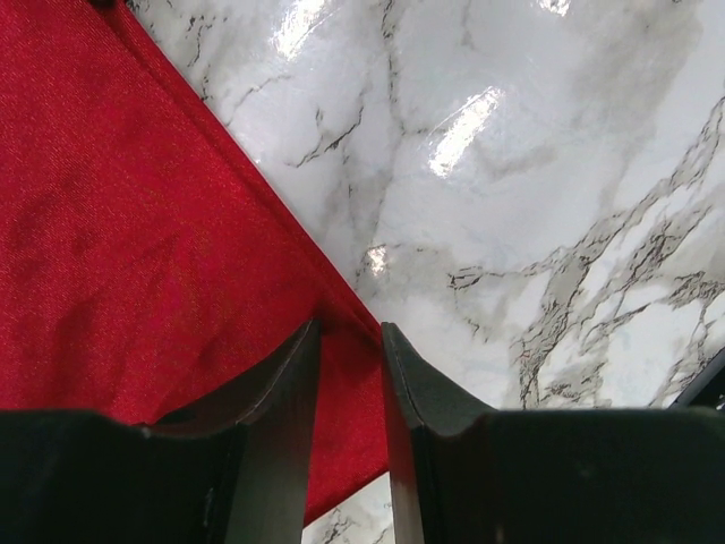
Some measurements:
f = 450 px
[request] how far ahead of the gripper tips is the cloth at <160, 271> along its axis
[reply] 15 mm
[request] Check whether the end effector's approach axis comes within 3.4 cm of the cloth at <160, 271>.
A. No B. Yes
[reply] A.
